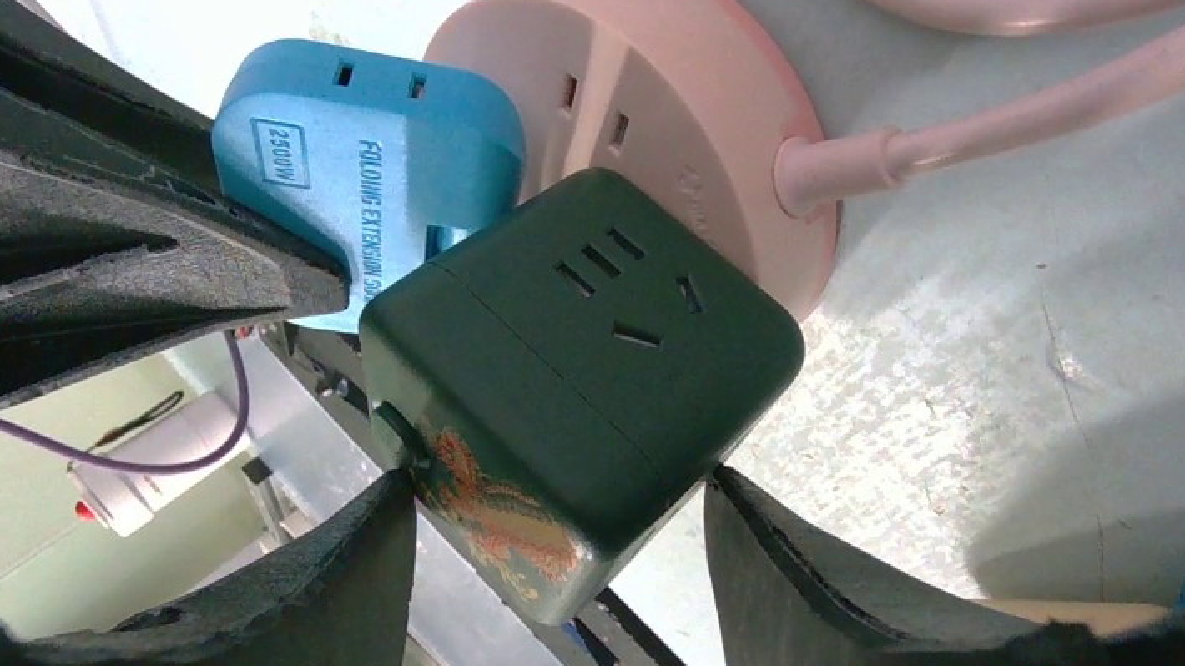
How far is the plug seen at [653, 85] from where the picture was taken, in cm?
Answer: Close to 12.9 centimeters.
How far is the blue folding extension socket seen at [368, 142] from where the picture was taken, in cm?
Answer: Close to 13.8 centimeters.
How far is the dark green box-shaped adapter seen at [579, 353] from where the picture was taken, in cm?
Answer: Close to 11.9 centimeters.
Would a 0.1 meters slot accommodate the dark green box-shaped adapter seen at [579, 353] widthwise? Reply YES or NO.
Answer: YES.
